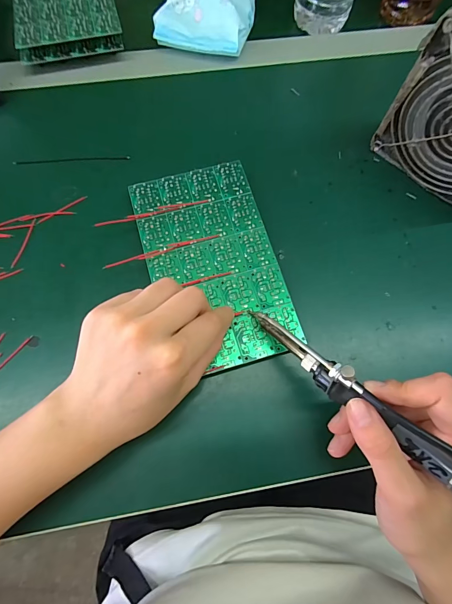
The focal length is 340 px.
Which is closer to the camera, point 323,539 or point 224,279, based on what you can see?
point 224,279

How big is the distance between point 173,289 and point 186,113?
222 millimetres

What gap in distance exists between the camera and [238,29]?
0.344m

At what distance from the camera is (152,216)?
28.7cm

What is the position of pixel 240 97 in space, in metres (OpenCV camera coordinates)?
(0.015, -0.212, 0.350)

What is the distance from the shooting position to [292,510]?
0.364 m

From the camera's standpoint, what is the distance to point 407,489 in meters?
0.177

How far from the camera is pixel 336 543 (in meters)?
0.329

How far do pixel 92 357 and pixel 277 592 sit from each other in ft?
0.816

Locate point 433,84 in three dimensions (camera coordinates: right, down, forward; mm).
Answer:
(157, -164, 255)

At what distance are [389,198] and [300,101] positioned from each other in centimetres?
13.8

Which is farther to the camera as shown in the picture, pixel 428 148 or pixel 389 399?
pixel 428 148

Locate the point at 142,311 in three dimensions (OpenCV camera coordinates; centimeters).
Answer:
(-4.9, 0.5, 19.5)

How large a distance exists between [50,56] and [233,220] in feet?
0.860

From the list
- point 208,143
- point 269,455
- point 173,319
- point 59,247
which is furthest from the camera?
point 208,143

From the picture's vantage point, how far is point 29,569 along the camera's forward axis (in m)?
0.836

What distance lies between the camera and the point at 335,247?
0.983 ft

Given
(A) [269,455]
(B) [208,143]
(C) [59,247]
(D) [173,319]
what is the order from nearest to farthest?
(D) [173,319] < (A) [269,455] < (C) [59,247] < (B) [208,143]

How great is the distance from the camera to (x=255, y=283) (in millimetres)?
271

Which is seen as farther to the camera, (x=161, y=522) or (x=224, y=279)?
(x=161, y=522)

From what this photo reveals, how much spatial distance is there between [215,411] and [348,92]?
1.142 feet

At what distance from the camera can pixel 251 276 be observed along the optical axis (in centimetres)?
27.3

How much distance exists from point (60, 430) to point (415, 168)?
14.05 inches
